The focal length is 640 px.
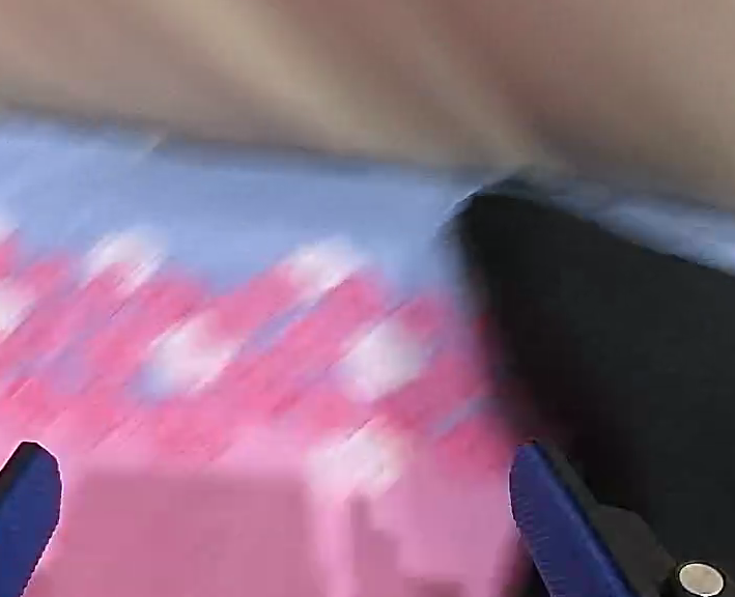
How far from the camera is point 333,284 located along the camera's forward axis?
322 millimetres

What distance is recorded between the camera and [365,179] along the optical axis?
0.386m

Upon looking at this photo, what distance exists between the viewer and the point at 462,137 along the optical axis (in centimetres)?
37.5

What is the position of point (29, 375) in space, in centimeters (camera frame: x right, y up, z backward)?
(-14.6, -3.5, -25.2)

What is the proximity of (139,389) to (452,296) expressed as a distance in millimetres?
162

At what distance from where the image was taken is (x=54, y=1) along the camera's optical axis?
29.6 centimetres

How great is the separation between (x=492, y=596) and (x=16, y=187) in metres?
0.333

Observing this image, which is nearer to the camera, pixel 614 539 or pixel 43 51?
pixel 614 539

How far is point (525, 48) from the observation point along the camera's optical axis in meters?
0.296

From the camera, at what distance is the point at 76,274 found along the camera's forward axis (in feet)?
0.982

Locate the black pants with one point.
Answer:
(721,402)

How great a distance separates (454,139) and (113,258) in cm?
20.9

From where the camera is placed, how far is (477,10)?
280 millimetres

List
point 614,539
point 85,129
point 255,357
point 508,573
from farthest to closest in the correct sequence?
point 85,129 > point 255,357 > point 508,573 > point 614,539

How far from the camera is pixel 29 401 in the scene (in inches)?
9.53

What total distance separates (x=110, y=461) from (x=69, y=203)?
0.565 ft

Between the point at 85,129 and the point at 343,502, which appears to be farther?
the point at 85,129

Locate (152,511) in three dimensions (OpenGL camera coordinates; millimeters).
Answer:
(-78, -80, -220)
